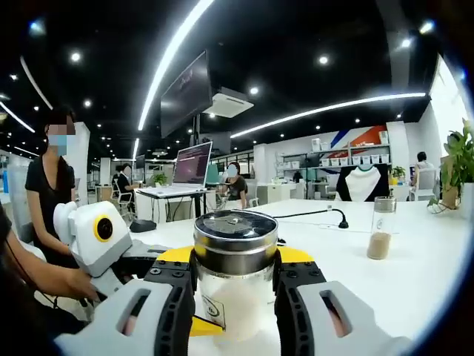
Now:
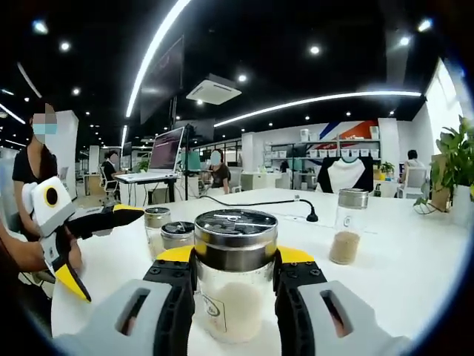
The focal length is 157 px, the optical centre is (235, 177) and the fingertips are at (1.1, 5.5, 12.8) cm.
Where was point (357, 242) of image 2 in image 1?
[389, 240]
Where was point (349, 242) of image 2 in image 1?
[384, 241]
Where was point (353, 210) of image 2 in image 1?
[385, 214]
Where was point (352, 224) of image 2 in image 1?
[384, 226]
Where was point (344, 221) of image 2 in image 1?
[377, 224]
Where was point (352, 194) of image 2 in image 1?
[386, 201]
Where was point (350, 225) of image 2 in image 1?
[382, 227]
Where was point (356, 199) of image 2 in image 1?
[389, 204]
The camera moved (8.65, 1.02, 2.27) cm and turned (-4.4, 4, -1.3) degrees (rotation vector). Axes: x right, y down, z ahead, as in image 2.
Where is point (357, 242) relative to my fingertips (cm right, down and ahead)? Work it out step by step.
In image 1: (389, 240)
Lens distortion: too large to triangulate
Depth by eye ≈ 17.5 cm
Right of the camera ≈ 19.2 cm
Down from the camera ≈ 10.1 cm
From the fingertips = (right, down, depth) - fingertips = (19.2, 10.1, 17.5) - (1.1, 5.5, 12.8) = (18.1, 4.6, 4.7) cm
Would the fingertips close on that exact spot? no
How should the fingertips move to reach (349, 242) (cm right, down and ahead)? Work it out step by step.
In image 1: (384, 241)
Lens distortion: too large to triangulate
Depth by eye ≈ 17.9 cm
Right of the camera ≈ 17.7 cm
Down from the camera ≈ 9.9 cm
From the fingertips = (right, down, depth) - fingertips = (17.7, 9.9, 17.9) - (1.1, 5.5, 12.8) = (16.6, 4.4, 5.1) cm
Would the fingertips close on that exact spot? no
